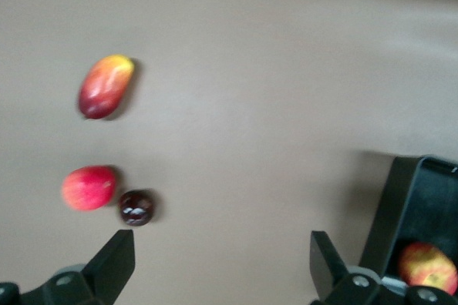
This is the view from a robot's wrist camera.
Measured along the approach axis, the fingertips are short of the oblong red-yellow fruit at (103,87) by 0.324 m.
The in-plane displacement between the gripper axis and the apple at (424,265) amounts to 0.265 m to the right and 0.142 m down.
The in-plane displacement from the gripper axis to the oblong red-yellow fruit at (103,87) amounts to 0.211 m to the left and 0.108 m up.
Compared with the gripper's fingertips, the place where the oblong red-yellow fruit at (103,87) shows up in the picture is higher.
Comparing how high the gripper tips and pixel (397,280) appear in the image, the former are higher.
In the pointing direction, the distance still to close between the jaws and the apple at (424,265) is 0.235 m.
